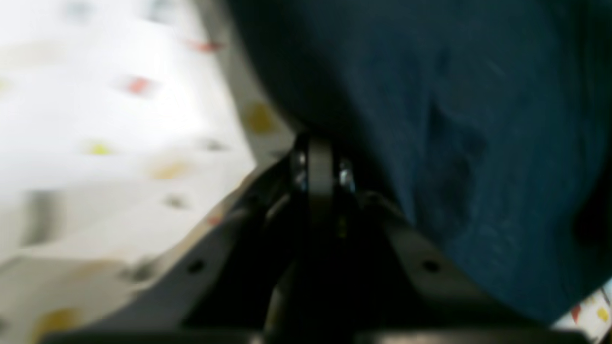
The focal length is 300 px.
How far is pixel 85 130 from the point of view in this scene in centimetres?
8.7

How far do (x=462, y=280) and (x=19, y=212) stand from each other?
0.111 m

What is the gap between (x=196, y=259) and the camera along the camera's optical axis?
0.068 m

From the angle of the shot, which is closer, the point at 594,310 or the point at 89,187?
the point at 89,187

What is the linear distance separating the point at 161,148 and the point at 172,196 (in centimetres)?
1.6

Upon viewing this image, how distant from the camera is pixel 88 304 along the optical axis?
8.7cm

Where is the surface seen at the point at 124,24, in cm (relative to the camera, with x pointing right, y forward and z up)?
(-5.6, 9.2, 4.5)

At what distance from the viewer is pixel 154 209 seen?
0.094 m

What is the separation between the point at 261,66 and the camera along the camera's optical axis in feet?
0.344

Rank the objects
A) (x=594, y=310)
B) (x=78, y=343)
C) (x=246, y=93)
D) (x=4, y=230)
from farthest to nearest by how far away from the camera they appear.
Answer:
(x=594, y=310), (x=246, y=93), (x=4, y=230), (x=78, y=343)

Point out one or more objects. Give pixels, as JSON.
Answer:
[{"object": "dark fabric", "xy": [454, 134]}]

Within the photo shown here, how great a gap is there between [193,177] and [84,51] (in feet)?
0.156

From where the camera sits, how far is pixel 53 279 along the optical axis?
0.083m

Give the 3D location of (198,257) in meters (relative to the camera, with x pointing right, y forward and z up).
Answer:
(-0.024, 0.068, -0.019)

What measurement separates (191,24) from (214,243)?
7.4 cm

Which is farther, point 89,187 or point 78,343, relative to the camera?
point 89,187

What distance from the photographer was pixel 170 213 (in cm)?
9.7

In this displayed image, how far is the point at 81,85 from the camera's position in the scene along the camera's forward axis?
0.286 feet
